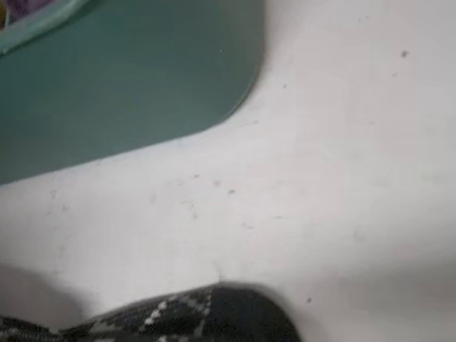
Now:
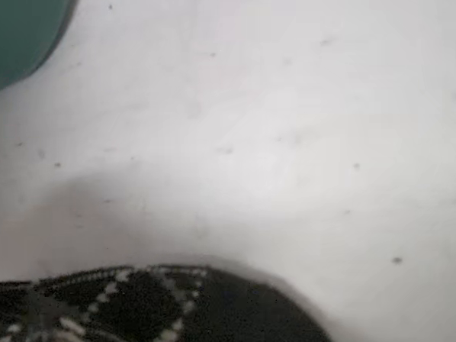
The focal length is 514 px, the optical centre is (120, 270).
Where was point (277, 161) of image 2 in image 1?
[418, 191]
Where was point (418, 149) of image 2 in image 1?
out of view
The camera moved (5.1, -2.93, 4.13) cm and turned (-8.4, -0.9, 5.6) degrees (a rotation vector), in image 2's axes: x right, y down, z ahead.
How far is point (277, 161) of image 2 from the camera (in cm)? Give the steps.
Same point in image 1: (418, 191)
Lens distortion: small, but non-square pixels can throw off triangulation
Depth ≈ 9.0 cm
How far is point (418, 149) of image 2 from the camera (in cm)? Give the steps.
Same point in image 1: out of view, so can't triangulate
Depth ≈ 7.7 cm
